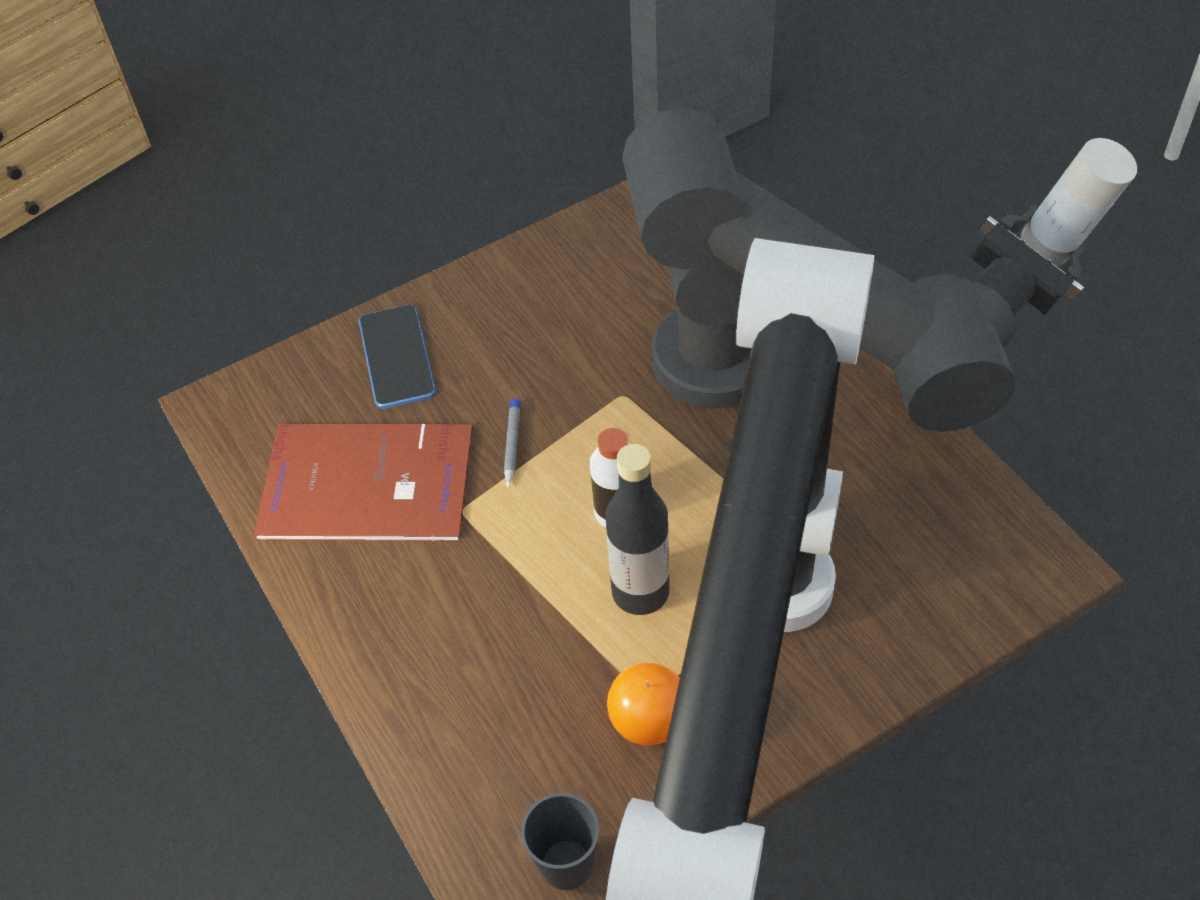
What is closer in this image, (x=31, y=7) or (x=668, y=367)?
(x=668, y=367)

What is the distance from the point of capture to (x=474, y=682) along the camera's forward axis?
139.8cm

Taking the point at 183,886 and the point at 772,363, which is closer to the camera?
the point at 772,363

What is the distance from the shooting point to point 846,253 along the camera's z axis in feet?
3.342

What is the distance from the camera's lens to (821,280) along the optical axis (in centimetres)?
99.8

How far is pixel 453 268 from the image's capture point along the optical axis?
1742mm

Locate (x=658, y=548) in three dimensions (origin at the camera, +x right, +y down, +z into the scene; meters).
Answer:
(0.056, 0.094, 1.345)

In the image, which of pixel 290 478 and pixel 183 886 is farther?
pixel 183 886

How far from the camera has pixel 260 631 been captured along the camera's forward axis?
7.412 feet

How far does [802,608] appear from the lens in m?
1.387

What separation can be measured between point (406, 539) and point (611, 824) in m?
0.388

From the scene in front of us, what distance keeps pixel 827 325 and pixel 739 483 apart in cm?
13.3

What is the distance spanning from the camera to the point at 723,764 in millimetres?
901

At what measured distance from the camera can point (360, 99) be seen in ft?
9.975

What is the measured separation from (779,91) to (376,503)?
1.791 metres

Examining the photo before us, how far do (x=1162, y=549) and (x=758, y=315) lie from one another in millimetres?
1510

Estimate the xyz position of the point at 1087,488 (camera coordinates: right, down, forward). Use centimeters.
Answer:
(81.4, 6.4, 234.5)
